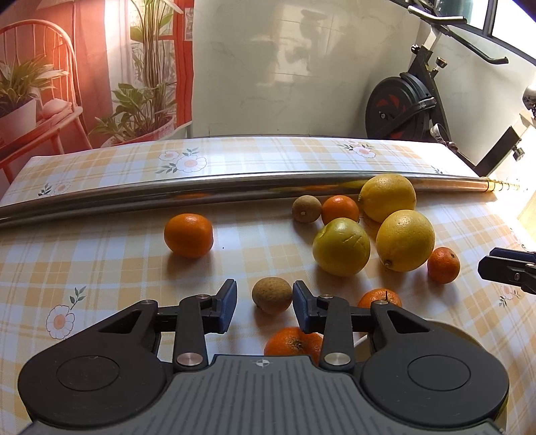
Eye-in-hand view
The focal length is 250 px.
Would the long steel pole seen at (235, 187) need a longer hook than the exercise bike seen at (402, 104) to pull it in to the camera?
=> no
When the exercise bike seen at (402, 104) is dragged toward the photo's centre, which side of it trails, left or right?
=> right
Which way does the lone tangerine seen at (188, 235) slide in the picture if it's pulled away from the exercise bike seen at (402, 104), right or left?
=> left
Stretching a string straight from the camera to each, which of the exercise bike seen at (402, 104) or the lone tangerine seen at (188, 235) needs less string?
=> the lone tangerine
